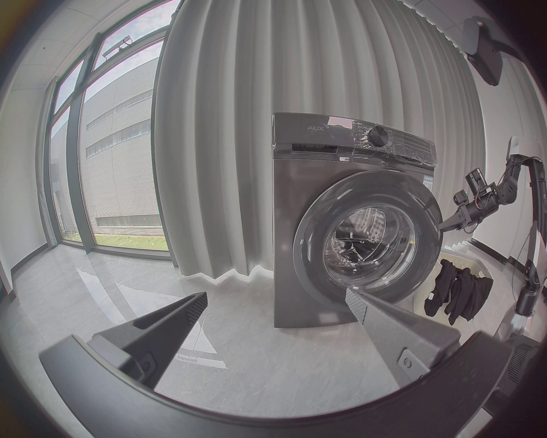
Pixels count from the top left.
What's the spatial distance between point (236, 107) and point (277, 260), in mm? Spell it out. seven hundred thirty-seven millimetres
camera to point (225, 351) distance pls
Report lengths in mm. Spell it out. four hundred eighty-three millimetres
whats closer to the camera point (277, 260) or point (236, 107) point (277, 260)
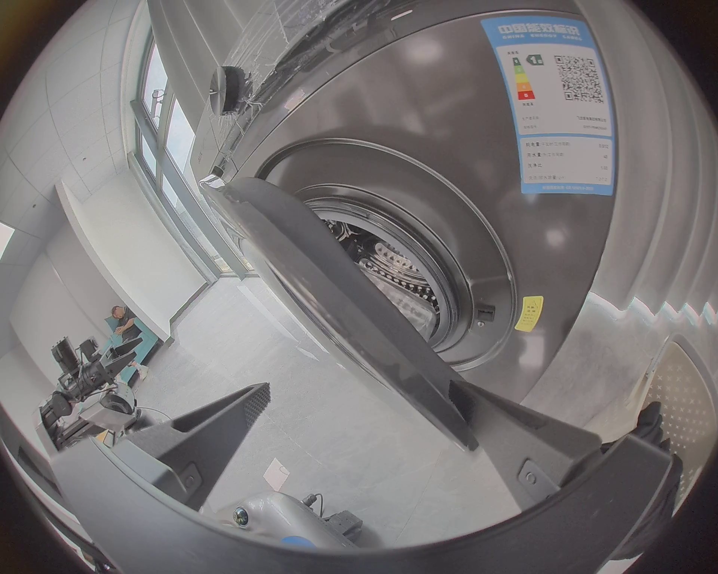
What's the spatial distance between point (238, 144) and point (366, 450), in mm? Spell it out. seven hundred seventy-four millimetres
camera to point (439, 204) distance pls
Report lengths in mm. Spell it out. one hundred thirty-seven millimetres
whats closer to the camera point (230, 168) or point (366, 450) point (230, 168)
